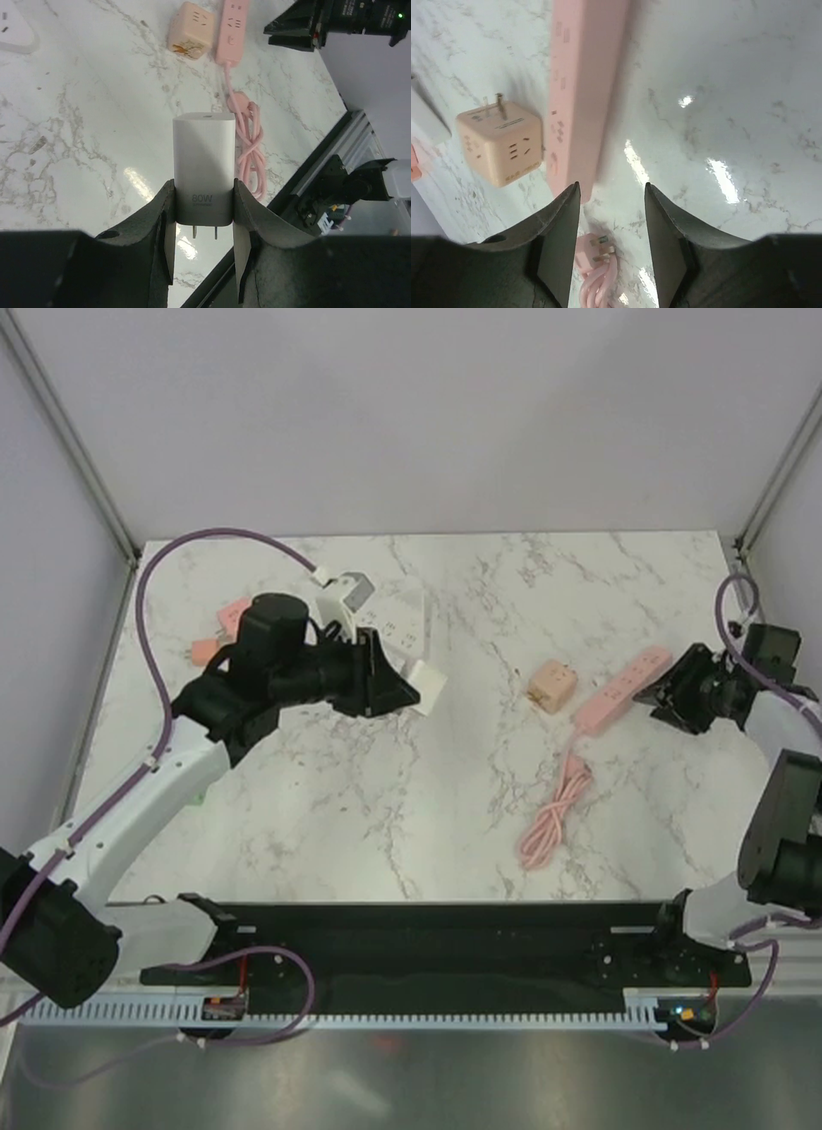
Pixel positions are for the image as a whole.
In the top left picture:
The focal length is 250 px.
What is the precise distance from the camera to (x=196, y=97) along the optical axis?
429 mm

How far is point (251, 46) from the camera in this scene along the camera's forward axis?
512mm

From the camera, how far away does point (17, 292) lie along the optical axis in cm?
3.0

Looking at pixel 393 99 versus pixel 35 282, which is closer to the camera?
pixel 35 282

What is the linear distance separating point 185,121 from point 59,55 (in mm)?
299

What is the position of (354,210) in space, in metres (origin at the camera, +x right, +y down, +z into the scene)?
(0.365, 0.139, 0.629)

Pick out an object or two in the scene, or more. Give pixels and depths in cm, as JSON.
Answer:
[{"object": "white socket block", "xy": [12, 28], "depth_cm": 27.6}]

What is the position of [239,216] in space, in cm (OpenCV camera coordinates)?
(1.4, 2.8, 11.3)

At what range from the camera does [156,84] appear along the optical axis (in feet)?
1.29

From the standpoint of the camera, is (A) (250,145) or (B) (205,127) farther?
(A) (250,145)

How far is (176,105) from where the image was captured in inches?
16.02

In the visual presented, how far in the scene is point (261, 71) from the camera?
0.52 metres

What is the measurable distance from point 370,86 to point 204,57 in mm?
499

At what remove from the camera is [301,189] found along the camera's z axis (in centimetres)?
53.4

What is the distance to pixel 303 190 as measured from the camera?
1.757 feet

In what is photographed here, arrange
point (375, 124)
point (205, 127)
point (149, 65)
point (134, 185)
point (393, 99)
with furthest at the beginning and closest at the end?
point (375, 124)
point (393, 99)
point (149, 65)
point (134, 185)
point (205, 127)

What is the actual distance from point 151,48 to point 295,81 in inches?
13.26

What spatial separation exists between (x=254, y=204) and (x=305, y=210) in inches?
18.44
